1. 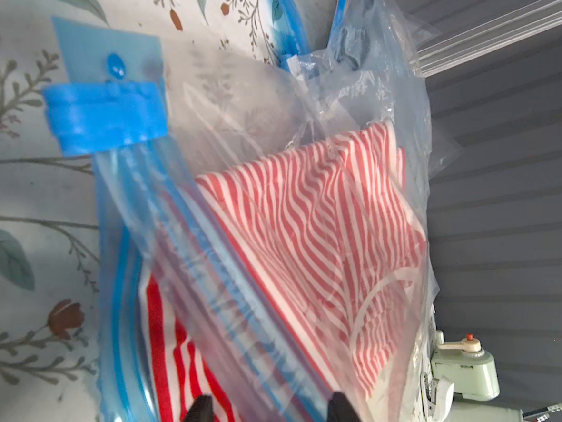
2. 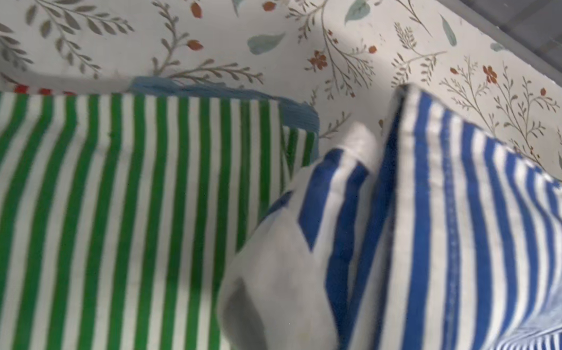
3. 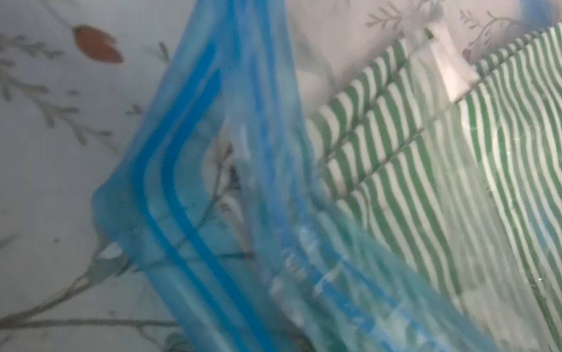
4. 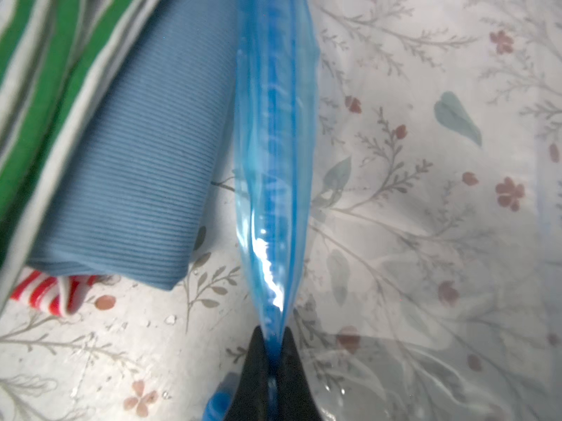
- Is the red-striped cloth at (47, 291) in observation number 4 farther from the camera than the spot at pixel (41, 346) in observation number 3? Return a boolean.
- false
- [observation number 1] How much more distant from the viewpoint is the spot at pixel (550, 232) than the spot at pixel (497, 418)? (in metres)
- 0.093m
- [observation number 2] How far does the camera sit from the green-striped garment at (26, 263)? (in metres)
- 0.135m
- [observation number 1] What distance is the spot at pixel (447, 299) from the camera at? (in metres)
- 0.643m
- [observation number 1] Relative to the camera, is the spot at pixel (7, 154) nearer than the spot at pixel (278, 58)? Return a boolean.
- true
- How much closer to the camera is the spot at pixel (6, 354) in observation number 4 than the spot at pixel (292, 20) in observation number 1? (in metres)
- 0.194m
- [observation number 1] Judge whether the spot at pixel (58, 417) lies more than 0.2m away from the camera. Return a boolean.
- false
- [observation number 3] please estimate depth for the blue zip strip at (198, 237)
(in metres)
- 0.117m
